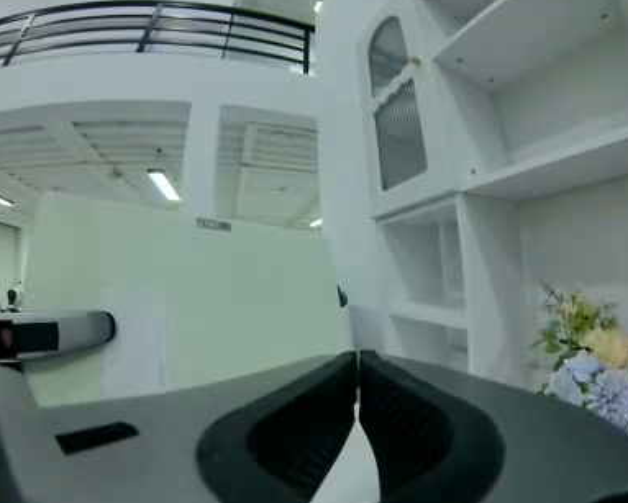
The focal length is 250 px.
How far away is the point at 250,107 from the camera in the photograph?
166.9 cm

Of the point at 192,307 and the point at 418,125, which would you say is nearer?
the point at 192,307

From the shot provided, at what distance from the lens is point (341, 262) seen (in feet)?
4.875

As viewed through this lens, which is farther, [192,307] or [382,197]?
[382,197]

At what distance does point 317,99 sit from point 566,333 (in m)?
2.140

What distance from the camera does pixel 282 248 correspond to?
0.321 meters

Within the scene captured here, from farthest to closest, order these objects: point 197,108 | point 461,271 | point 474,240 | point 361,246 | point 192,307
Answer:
point 197,108 > point 361,246 > point 461,271 > point 474,240 > point 192,307

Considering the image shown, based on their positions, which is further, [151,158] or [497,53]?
[151,158]

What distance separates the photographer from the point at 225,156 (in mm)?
2668

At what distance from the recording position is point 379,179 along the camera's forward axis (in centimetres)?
61.4

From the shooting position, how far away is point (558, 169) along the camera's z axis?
0.825 feet

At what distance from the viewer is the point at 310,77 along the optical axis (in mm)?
1834

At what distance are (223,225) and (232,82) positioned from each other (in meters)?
1.895

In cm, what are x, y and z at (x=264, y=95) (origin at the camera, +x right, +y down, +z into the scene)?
(-41.4, -117.5, 170.5)

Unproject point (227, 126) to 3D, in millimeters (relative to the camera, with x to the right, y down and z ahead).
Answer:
(-837, -1127, 2126)

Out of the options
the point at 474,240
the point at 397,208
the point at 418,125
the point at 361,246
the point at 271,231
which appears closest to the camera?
the point at 271,231

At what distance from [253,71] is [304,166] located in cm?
141.8

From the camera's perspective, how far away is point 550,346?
0.276 m

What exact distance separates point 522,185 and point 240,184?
11.380 feet

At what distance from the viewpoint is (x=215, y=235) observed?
0.270 m

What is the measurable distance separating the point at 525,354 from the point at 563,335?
23.6 cm

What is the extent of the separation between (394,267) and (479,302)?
27.1 centimetres

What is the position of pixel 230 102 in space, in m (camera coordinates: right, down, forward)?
(-0.644, -1.062, 1.621)
